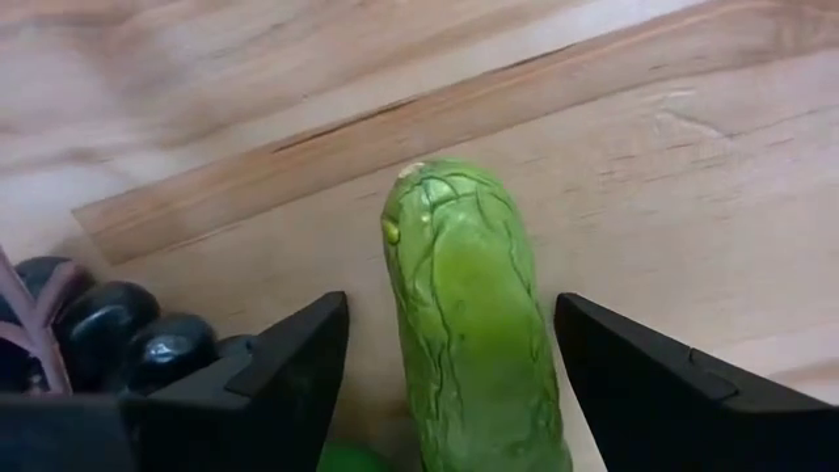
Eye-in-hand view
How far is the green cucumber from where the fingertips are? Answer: 2.6 centimeters.
